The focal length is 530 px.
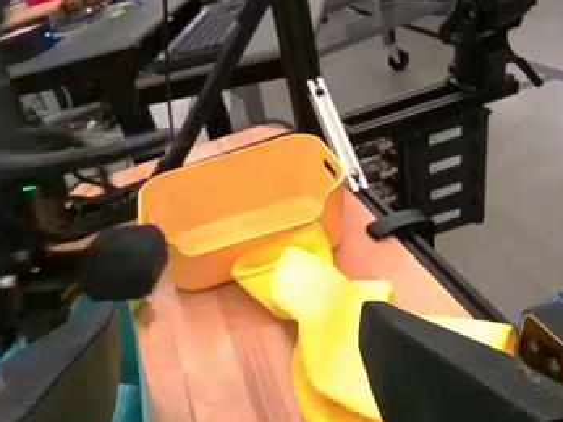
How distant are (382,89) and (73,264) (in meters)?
3.15

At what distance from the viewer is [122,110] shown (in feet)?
3.59

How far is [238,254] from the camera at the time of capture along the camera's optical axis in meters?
0.50

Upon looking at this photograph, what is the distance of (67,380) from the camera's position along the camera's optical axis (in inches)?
2.69

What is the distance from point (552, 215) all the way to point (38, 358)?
85.99 inches

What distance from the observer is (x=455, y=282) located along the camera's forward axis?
0.48 meters

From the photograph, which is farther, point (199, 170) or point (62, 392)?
point (199, 170)

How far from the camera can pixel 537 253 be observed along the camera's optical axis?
73.29 inches

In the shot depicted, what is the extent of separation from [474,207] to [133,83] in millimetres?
684

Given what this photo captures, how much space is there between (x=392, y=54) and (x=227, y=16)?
2624 mm

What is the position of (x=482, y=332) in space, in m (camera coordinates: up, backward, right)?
(-0.085, -0.385, 0.137)

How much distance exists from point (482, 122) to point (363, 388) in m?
0.54

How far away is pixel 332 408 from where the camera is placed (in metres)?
0.36

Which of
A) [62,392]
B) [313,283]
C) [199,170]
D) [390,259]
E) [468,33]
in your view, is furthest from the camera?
[468,33]

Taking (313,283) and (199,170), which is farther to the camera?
(199,170)

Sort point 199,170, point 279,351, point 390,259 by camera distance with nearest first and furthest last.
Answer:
point 279,351 → point 390,259 → point 199,170

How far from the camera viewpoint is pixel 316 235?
509 millimetres

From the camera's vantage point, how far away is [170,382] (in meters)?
0.43

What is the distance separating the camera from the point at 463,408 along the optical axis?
0.251 feet

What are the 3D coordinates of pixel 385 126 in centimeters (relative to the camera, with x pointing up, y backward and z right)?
(11.3, -75.5, 13.7)

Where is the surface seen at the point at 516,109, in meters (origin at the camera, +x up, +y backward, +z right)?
(0.500, -2.862, 1.150)

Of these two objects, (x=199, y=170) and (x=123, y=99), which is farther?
(x=123, y=99)

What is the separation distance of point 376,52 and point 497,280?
8.065ft
